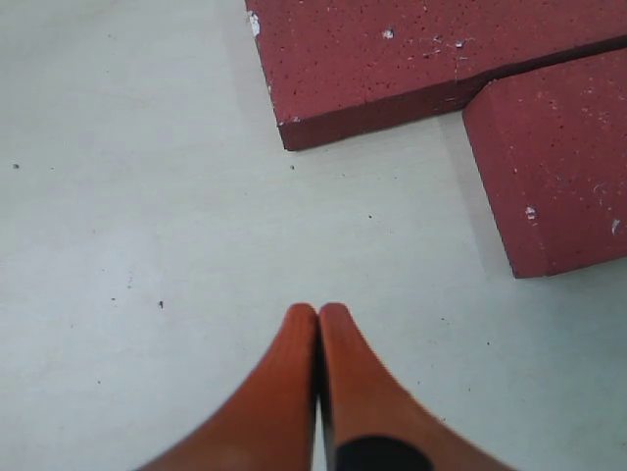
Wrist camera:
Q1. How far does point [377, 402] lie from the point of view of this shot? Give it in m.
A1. Approximately 0.075 m

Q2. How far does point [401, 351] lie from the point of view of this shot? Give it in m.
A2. Approximately 0.310 m

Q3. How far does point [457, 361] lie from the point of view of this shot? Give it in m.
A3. Approximately 0.309 m

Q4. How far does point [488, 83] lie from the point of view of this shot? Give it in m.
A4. Approximately 0.294 m

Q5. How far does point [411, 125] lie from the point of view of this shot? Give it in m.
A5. Approximately 0.336 m

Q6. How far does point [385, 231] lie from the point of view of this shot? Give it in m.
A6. Approximately 0.323 m

